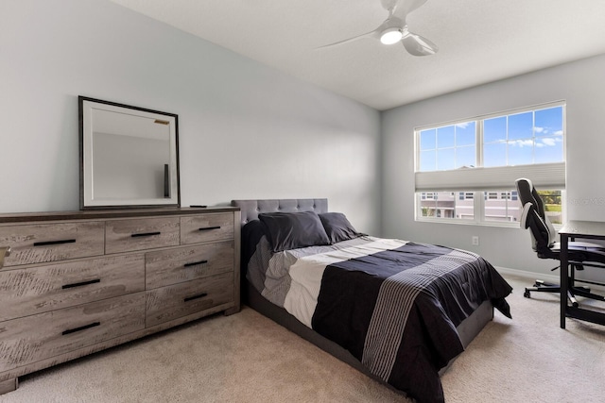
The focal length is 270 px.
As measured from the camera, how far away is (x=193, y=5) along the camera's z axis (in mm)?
2207

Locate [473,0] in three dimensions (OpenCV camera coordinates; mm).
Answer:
(1326, -1565, 2119)

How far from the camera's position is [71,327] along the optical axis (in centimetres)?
165

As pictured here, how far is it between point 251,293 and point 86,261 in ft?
4.31

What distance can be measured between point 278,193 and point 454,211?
2.79 m

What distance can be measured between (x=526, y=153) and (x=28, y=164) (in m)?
5.09

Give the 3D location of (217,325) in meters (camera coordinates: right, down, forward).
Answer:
(-0.69, 1.01, 2.23)

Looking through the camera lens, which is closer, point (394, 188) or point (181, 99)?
point (181, 99)

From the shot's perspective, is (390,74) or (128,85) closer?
(128,85)

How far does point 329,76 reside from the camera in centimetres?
352

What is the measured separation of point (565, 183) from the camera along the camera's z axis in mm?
3232

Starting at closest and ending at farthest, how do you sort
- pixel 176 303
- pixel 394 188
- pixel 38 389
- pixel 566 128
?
pixel 38 389 < pixel 176 303 < pixel 566 128 < pixel 394 188

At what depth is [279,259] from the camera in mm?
2289

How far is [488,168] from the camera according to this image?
12.5 ft

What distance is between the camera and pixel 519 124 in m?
3.60

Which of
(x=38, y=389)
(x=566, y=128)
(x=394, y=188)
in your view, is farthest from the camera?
(x=394, y=188)

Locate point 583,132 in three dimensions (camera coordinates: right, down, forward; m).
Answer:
(3.19, -0.78, 3.10)

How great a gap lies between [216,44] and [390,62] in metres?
1.92

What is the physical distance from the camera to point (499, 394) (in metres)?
1.47

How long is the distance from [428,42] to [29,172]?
3094 millimetres

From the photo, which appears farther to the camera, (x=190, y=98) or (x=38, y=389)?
(x=190, y=98)

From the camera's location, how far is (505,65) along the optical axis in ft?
10.5

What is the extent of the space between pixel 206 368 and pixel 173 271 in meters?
0.75
